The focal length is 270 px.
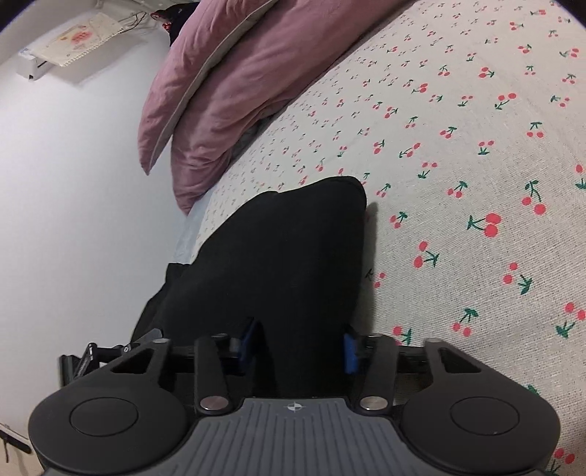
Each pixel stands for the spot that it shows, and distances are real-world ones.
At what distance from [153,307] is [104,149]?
1.182 m

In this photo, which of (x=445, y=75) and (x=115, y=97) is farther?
(x=115, y=97)

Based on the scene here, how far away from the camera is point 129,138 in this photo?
125.3 centimetres

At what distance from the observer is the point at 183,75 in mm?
463

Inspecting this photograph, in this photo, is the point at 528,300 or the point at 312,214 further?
the point at 312,214

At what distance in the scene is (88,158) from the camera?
3.497ft

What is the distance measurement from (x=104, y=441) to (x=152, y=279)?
4.356ft

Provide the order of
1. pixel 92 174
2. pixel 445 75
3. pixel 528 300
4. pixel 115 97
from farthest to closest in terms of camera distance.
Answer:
pixel 115 97 → pixel 92 174 → pixel 445 75 → pixel 528 300

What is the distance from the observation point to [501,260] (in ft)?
0.305

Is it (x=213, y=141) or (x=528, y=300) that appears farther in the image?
(x=213, y=141)

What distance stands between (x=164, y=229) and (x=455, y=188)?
139.3cm

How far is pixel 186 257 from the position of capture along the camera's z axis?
1.943 feet

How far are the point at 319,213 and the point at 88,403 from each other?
0.136 metres

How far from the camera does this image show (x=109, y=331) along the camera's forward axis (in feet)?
3.168

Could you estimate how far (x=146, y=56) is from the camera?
1.430 meters

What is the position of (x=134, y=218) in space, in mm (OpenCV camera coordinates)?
(-826, -190, 1188)

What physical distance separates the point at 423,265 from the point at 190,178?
2.371 feet

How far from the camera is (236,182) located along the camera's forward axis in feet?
1.709

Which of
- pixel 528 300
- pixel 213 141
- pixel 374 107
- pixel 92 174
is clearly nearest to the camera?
pixel 528 300

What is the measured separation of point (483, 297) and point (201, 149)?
26.60 inches

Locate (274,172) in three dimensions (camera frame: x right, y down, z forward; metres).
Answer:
(-0.033, -0.118, 0.374)

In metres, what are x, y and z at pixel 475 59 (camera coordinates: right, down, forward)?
(0.143, -0.157, 0.138)

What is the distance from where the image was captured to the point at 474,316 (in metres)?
0.095
